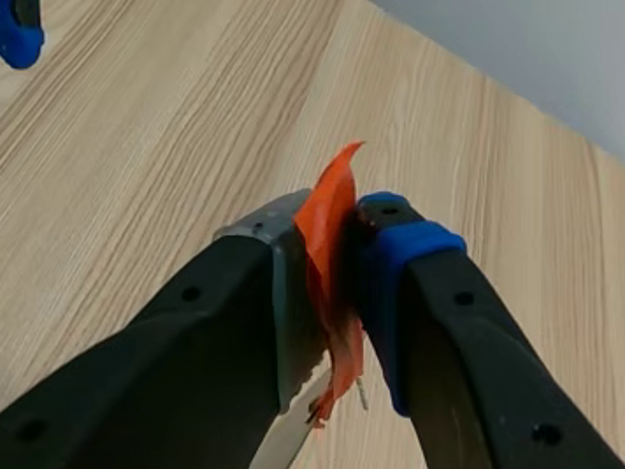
[INFO] true distance the point at x=425, y=192 to the point at x=562, y=362: 7.0 in
[INFO] camera proximity the point at x=13, y=194 vs the point at x=562, y=362: the point at x=13, y=194
[INFO] distance camera to the point at x=525, y=14: 30.1 in
[INFO] d(the point at x=185, y=93, the point at x=488, y=209): 10.7 in
[INFO] camera range to the point at x=488, y=209: 23.3 in
